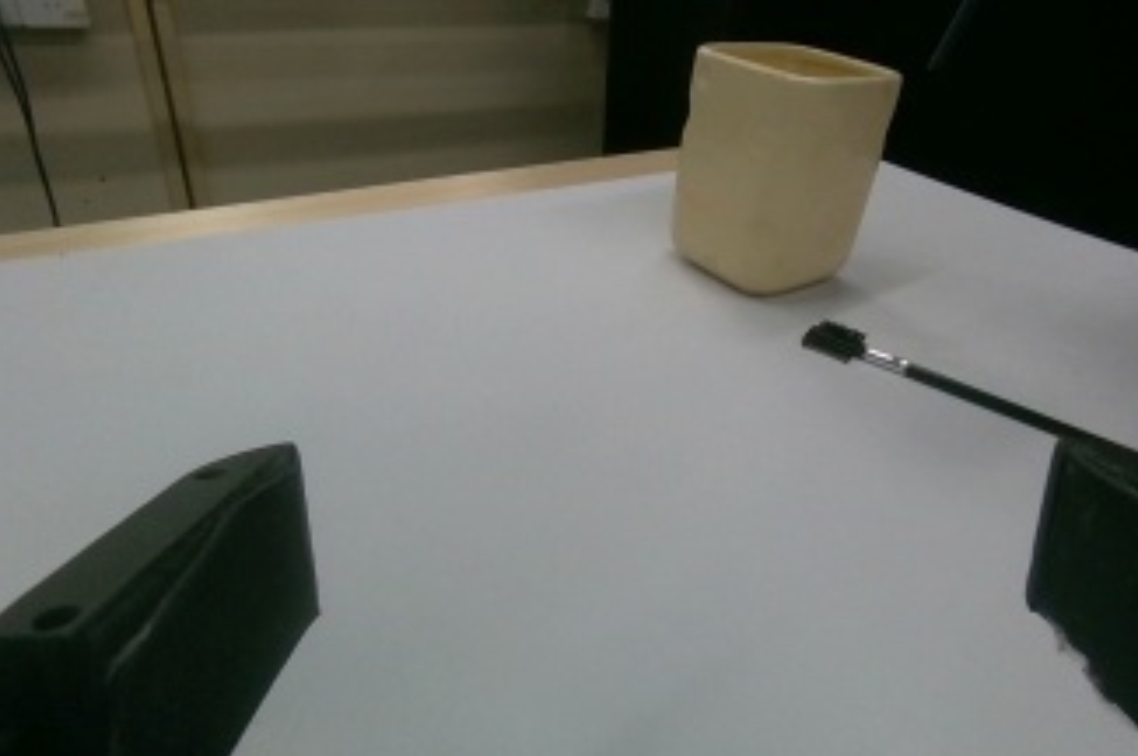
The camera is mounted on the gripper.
Would you say the cup is wider than 20 cm?
A. Yes
B. No
B.
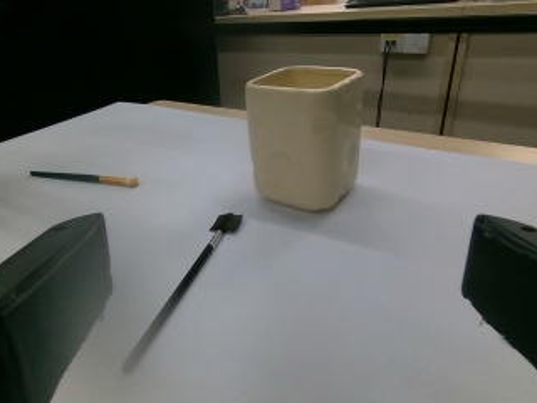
Would you say the cream square cup is wider than 20 cm?
A. Yes
B. No
B.
